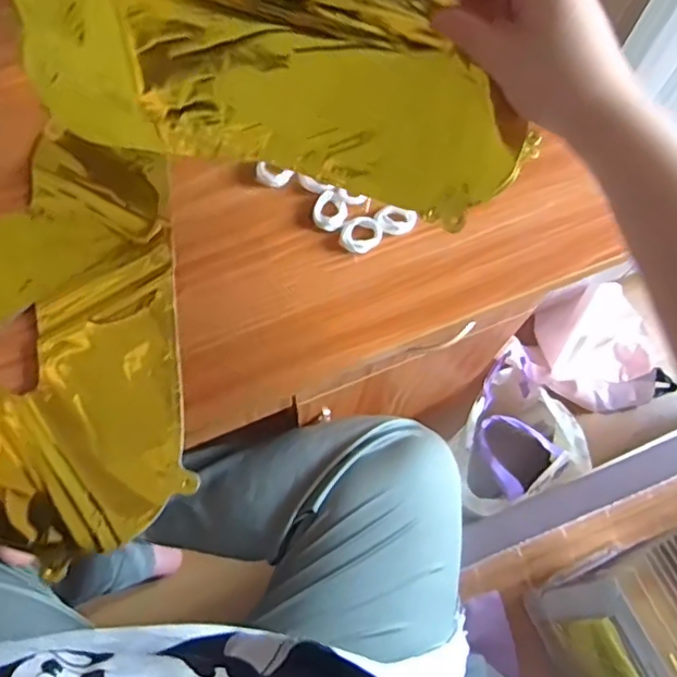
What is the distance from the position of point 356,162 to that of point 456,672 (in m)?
0.517

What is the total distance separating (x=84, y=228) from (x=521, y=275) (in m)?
0.358

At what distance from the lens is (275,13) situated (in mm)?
397

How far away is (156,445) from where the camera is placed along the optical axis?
44.8 centimetres

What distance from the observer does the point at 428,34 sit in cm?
38.9

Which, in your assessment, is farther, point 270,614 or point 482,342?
point 482,342

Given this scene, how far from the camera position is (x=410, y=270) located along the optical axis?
499 millimetres

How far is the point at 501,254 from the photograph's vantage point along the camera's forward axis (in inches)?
20.05

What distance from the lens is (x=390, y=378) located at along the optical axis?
728mm

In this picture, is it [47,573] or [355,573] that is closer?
[47,573]

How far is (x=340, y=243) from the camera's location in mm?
506

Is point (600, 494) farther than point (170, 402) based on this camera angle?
Yes

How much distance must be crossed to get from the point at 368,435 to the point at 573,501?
310mm

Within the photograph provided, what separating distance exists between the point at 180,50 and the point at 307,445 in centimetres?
40.9

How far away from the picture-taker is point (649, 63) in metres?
0.545

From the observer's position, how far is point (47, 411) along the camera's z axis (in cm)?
45.4

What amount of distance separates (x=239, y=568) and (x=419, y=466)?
0.626 m

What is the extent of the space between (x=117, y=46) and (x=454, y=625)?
1.994 feet

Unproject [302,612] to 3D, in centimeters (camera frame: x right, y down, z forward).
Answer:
(-3.5, 26.6, 60.2)

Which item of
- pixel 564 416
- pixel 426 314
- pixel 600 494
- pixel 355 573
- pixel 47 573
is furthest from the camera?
pixel 564 416

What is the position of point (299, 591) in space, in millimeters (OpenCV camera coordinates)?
(-38, 250, 610)

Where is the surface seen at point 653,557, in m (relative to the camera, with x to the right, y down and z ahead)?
(0.326, 0.227, 0.640)

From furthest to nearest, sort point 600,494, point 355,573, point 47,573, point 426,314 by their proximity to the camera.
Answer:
1. point 600,494
2. point 355,573
3. point 426,314
4. point 47,573
